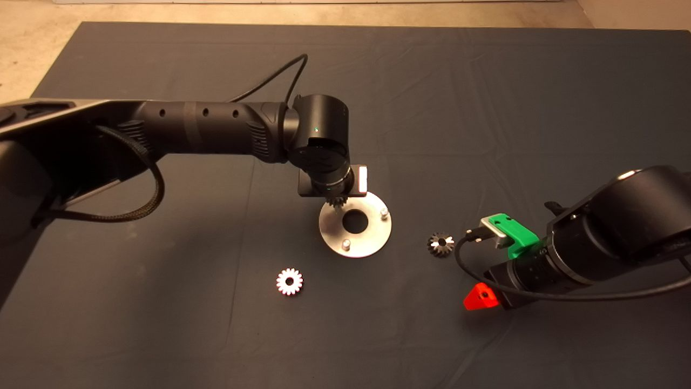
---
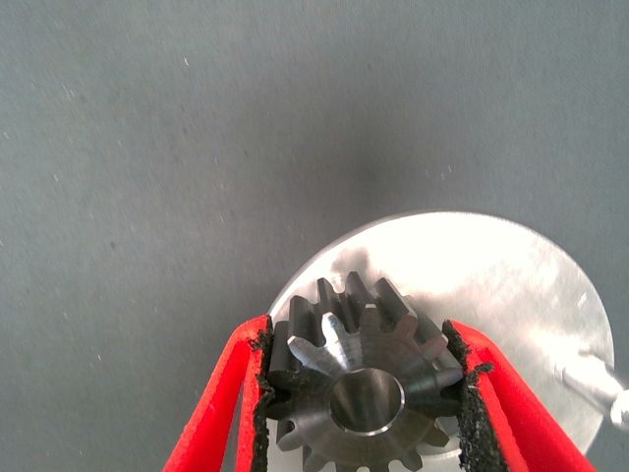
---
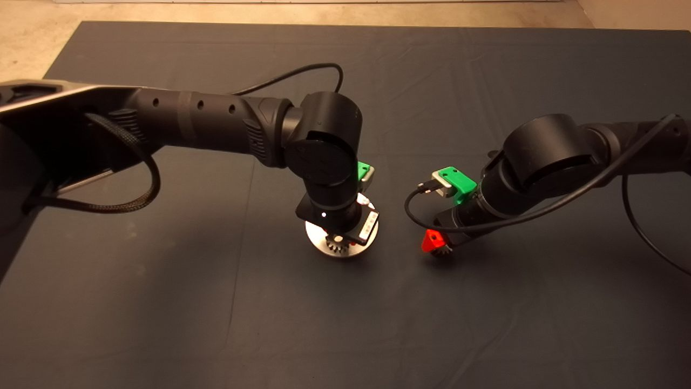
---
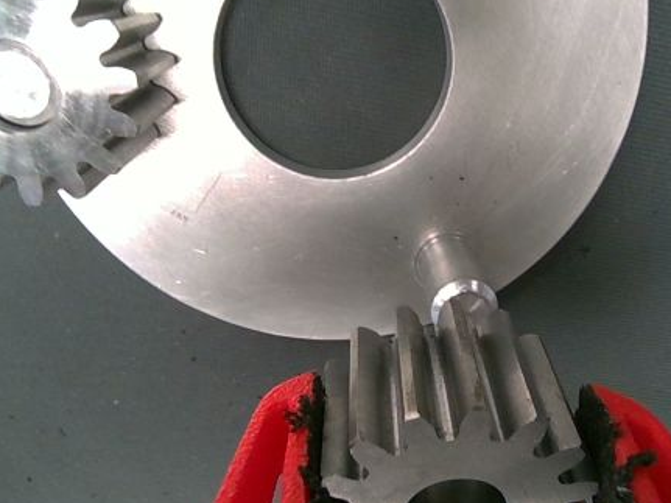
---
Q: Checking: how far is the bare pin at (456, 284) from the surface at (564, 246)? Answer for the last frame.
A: 52mm.
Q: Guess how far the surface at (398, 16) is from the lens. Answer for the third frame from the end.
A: 115mm.
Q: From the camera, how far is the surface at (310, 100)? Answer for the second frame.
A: 117mm.
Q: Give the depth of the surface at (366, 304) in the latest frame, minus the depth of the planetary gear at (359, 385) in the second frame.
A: 75mm.
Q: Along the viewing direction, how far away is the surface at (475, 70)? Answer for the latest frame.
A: 129mm.
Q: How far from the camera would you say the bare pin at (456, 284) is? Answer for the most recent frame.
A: 116mm.
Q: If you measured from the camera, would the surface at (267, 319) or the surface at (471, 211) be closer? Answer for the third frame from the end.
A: The surface at (267, 319).
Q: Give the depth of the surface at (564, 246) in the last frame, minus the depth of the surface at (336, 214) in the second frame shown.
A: 27mm.
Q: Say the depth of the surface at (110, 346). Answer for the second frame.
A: 131mm.
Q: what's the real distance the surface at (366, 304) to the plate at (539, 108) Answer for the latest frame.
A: 63mm.
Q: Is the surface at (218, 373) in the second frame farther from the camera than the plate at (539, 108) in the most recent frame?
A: Nope.
